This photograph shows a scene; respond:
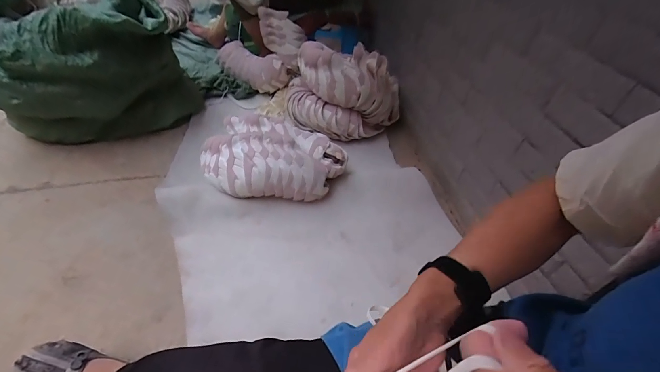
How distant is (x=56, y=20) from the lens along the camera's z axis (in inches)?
34.95

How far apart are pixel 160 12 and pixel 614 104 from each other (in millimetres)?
1321

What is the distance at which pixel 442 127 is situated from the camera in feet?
3.501

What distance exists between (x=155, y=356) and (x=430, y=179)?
0.941 m

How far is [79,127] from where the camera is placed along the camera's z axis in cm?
110.4

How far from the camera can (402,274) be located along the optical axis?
0.880 meters

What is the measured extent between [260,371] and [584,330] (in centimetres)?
33.7

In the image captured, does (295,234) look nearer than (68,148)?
Yes

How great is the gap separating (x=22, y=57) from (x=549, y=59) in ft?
4.330

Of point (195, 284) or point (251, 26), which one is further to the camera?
point (251, 26)

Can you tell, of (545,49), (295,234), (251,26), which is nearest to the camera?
(545,49)

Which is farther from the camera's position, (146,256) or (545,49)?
(146,256)

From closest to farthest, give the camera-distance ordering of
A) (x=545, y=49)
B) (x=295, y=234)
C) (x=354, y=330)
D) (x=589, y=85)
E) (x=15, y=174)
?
(x=354, y=330)
(x=589, y=85)
(x=545, y=49)
(x=295, y=234)
(x=15, y=174)

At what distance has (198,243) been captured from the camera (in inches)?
34.11

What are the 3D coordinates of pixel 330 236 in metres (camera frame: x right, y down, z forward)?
(0.002, 0.149, 0.940)

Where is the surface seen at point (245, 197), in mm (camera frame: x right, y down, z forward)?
(-252, 33, 955)

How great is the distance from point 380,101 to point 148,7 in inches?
35.53

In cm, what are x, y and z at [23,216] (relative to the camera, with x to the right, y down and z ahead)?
(-88.7, 8.7, 92.4)

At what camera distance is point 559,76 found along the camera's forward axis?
621 mm

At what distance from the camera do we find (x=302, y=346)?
1.382 ft

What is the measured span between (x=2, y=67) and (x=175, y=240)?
0.669 metres

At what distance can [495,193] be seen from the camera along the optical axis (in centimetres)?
84.5

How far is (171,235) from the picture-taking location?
34.27 inches
